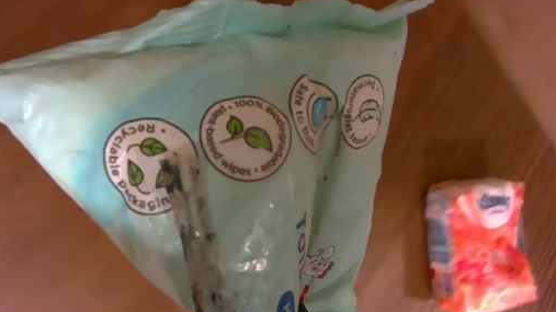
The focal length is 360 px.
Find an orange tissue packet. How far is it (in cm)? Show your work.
Pixel: (480, 247)
Edges: (429, 255), (524, 243)
Span in the image = sqrt((524 - 429)**2 + (255 - 243)**2) = 96 px
Actual span ~ 5.3 cm
Distance = focal length * actual span / span in the image = 360 * 5.3 / 96 = 19.9 cm
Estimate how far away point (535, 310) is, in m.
0.255
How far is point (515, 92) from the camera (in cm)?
23.7
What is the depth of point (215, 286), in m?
0.066
